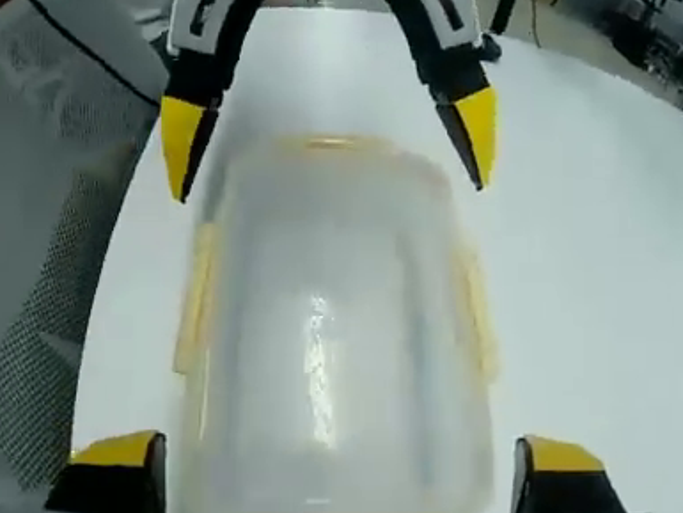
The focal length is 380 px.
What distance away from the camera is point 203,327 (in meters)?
0.20

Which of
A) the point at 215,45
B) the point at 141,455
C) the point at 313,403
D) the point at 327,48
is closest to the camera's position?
the point at 141,455

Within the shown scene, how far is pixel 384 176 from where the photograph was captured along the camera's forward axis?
0.900 ft

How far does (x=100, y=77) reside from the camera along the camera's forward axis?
0.25 meters

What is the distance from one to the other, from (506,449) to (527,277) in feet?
0.40

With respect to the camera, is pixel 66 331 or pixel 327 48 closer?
pixel 66 331

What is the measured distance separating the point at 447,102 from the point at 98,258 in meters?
0.26

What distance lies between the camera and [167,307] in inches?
8.03

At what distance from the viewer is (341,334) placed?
0.681ft

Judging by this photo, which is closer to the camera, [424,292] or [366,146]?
[424,292]

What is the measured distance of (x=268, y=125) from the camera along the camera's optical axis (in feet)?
0.97

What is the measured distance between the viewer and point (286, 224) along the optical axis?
0.24m

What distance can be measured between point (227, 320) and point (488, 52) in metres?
0.44

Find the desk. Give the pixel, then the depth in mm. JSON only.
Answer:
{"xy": [651, 267], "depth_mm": 268}

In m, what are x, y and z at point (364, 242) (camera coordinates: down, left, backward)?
(-0.009, -0.015, -0.242)

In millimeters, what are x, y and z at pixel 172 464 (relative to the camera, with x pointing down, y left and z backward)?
(108, 87, -158)

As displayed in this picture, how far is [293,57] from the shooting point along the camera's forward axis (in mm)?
359

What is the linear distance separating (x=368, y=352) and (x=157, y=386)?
12.0 centimetres
